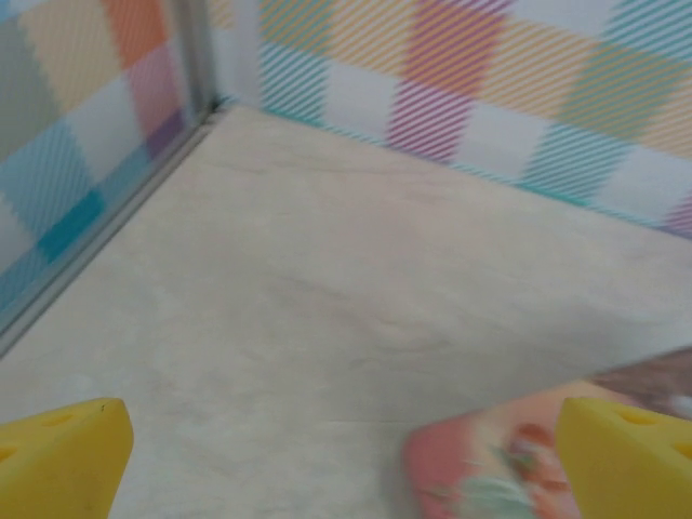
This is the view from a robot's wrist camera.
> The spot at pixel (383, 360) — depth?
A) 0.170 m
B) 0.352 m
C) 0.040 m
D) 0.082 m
B
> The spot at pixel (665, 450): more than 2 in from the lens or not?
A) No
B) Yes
B
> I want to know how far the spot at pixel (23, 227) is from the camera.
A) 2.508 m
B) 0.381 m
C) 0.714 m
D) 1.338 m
B
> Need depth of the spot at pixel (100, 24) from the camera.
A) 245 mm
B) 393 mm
B
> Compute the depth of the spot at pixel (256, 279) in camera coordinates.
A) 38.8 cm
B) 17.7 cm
A
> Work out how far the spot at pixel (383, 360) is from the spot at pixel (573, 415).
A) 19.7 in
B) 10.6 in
B
